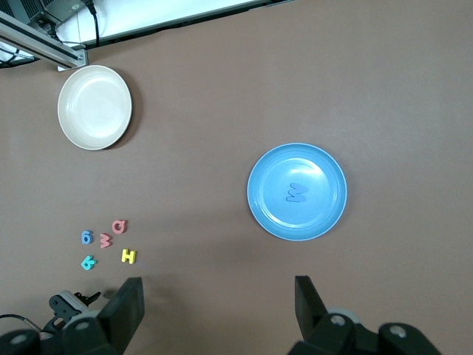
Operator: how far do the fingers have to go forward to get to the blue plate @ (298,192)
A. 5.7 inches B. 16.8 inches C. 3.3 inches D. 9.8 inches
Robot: B.
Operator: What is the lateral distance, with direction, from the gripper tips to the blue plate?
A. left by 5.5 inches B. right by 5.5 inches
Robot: B.
